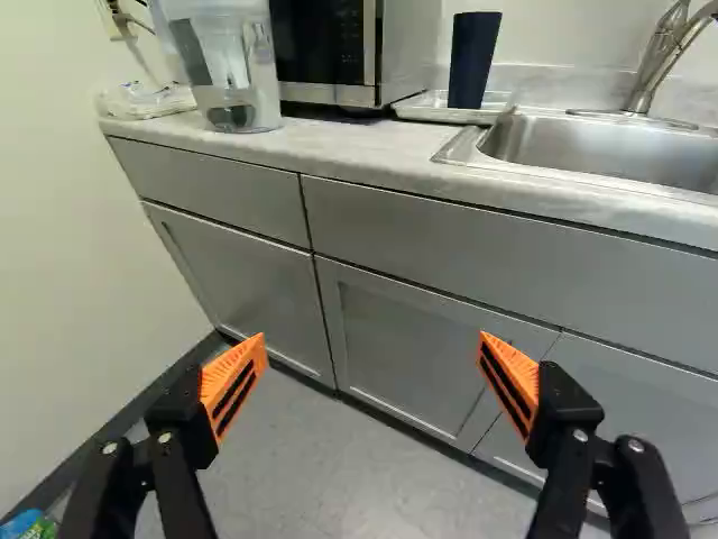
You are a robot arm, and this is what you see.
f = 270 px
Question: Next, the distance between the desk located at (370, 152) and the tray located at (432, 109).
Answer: 0.223 meters

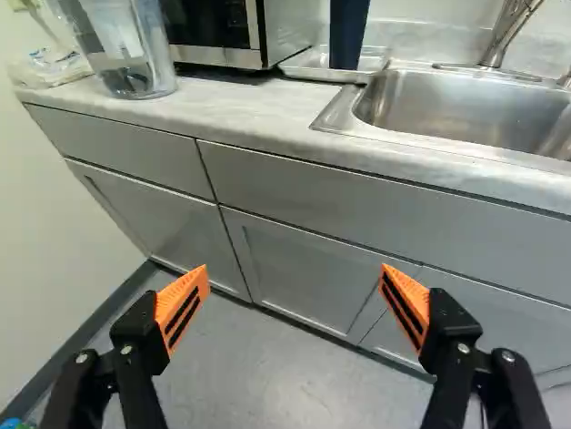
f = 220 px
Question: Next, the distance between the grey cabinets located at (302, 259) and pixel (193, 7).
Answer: 0.592 meters

